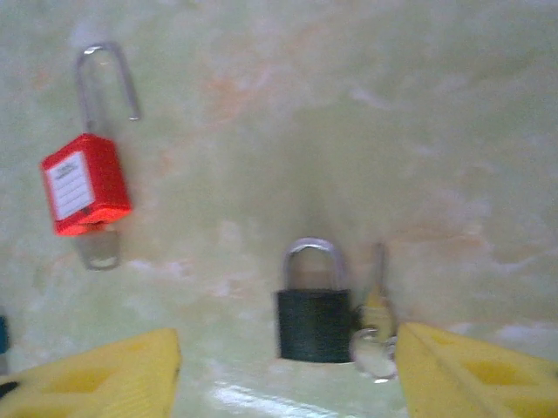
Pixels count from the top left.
Operator: with the red padlock located at <88, 196> as reference, is the small black padlock located at <315, 317> up or down in the image
Robot: Down
Operator: Which horizontal direction in the frame leads the red padlock located at <88, 196> to the small black padlock located at <315, 317>?
Robot: Right
Operator: is a 20 mm opening between the fingers wide enough for the small black padlock located at <315, 317>? (Y/N)
Robot: N
